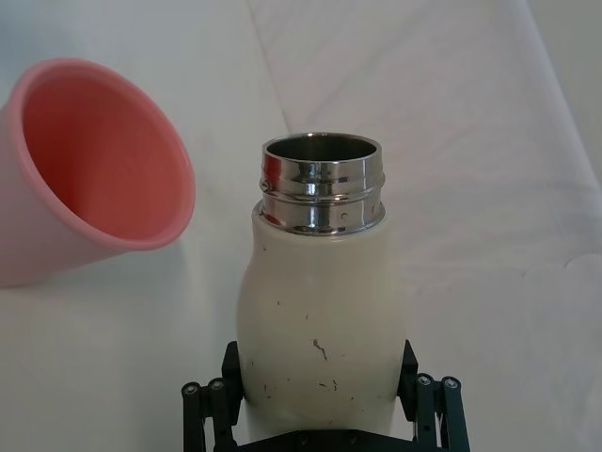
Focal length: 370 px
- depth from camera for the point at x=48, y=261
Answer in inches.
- 5.0 inches
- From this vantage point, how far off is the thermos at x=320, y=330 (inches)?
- 4.8 inches
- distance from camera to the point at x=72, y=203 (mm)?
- 174 millimeters
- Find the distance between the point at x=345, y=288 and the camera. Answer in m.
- 0.119 meters
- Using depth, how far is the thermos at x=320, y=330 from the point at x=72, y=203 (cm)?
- 13.4 centimeters
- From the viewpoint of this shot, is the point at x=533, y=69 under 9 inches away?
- no
